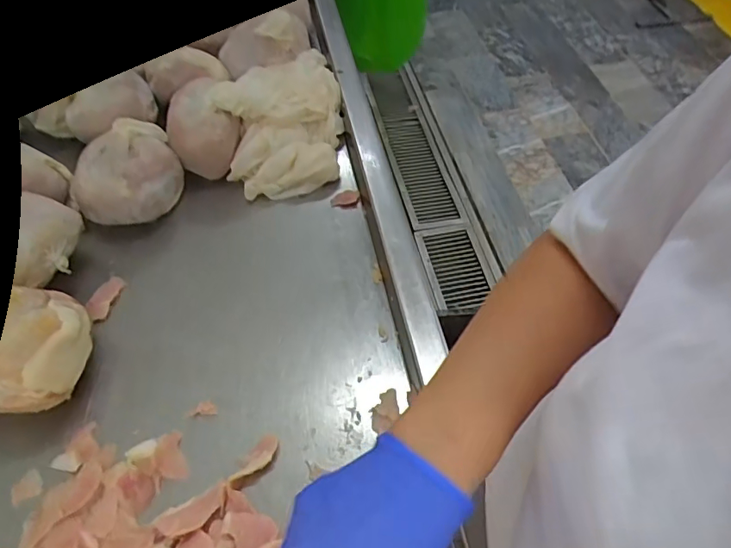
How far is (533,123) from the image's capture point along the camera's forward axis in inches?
80.48

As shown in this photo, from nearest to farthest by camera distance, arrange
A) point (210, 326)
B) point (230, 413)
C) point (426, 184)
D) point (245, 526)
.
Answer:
point (245, 526) → point (230, 413) → point (210, 326) → point (426, 184)

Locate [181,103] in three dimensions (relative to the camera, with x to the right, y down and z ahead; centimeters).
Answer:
(-25.6, -23.7, 71.4)

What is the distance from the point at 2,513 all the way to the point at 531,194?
5.813 feet

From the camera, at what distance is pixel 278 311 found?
60.6 centimetres

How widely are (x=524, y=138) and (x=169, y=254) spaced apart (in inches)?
65.94

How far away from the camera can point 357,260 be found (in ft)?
2.142

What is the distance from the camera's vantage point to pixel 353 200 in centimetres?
70.0

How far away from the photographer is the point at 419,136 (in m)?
2.208

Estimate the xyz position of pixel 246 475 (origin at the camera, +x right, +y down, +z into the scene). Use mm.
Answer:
(-115, 194, 495)

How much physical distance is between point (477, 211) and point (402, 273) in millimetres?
1389

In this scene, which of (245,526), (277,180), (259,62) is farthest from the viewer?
(259,62)

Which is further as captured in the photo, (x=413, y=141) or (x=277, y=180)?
(x=413, y=141)

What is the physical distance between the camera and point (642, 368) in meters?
0.221

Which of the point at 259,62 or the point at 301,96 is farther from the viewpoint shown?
the point at 259,62

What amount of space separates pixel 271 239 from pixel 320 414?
0.785 ft

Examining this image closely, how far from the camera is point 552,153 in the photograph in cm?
197.5

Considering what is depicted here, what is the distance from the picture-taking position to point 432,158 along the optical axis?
206.6 cm

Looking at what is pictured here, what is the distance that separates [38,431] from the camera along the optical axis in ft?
1.784

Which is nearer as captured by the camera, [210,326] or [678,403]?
[678,403]

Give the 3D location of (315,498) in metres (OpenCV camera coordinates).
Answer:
(-0.028, 0.125, 0.286)

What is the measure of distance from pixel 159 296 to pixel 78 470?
0.211 meters

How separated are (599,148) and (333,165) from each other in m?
1.818
